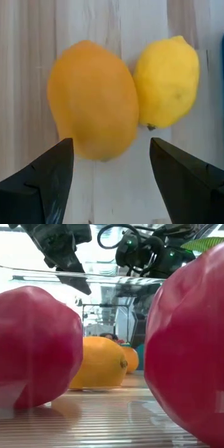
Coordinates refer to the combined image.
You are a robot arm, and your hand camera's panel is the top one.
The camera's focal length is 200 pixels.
How far to the left or right of where the gripper is pointing is the orange fruit at (93, 99)? Use m.

Maybe 0.011 meters left.

In the direction the fingers point, how far is the orange fruit at (93, 99) ahead of the jaws? Use m.

0.016 meters forward.

I'd like the distance from the camera to the yellow lemon at (167, 81). Use m.

Somewhere near 0.130 meters.

Before grasping the yellow lemon at (167, 81), does the gripper need to go left? Write 1 for yes and 0 for no.

0

Where is the yellow lemon at (167, 81) vertically relative to where my hand is pointing, in the wrist camera image? Use m.

I'd say 0.030 meters up.

